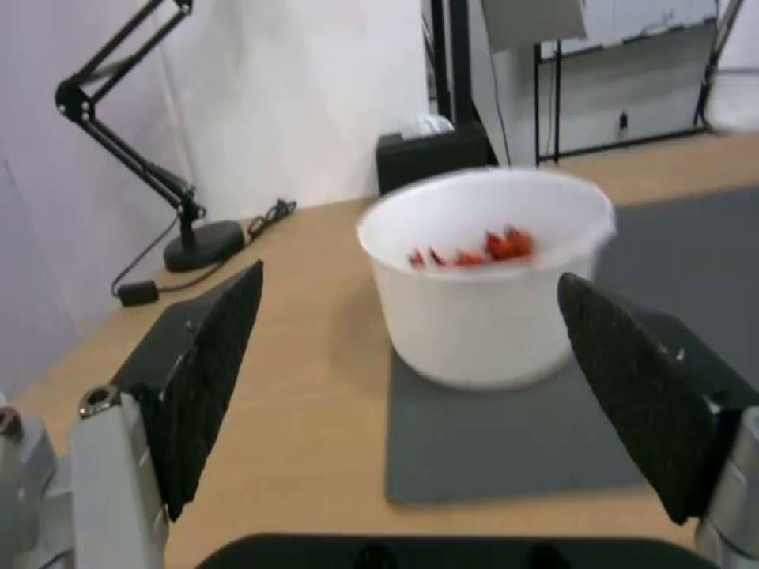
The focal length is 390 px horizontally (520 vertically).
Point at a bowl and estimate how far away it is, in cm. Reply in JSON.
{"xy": [470, 326], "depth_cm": 30.0}
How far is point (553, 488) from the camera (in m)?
0.255
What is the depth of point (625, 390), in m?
0.093
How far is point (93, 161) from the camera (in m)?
0.821
